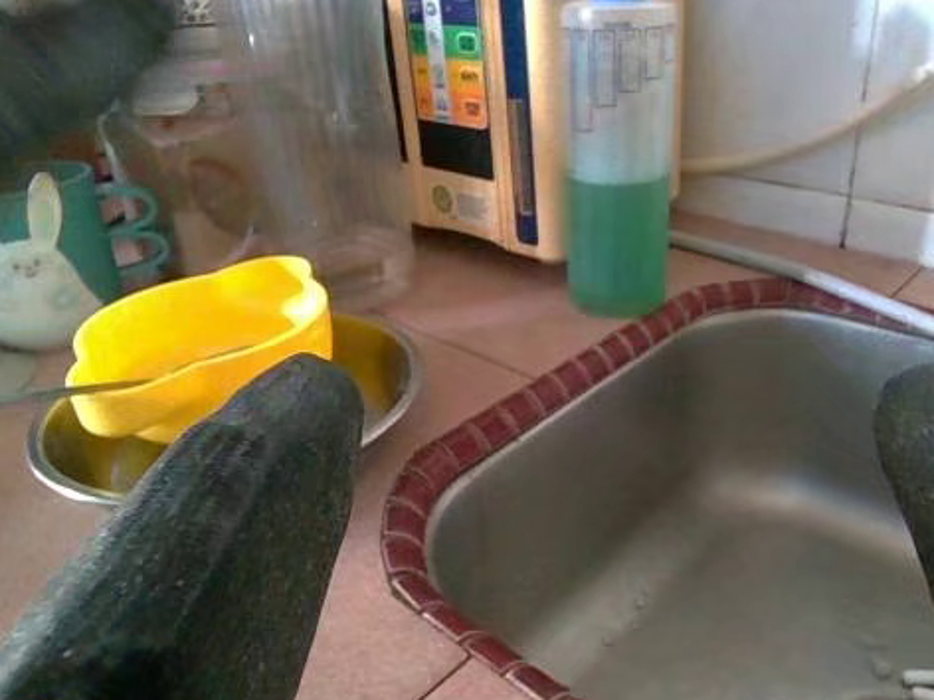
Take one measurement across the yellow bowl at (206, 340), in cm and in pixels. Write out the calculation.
Real size ≈ 11.9 cm
Edge pixels: (73, 407), (319, 284)
Size in pixels = √((319 - 73)² + (407 - 284)²) = 275 px
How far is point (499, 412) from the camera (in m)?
0.39
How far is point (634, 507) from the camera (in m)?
0.48
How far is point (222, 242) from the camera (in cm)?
49.5
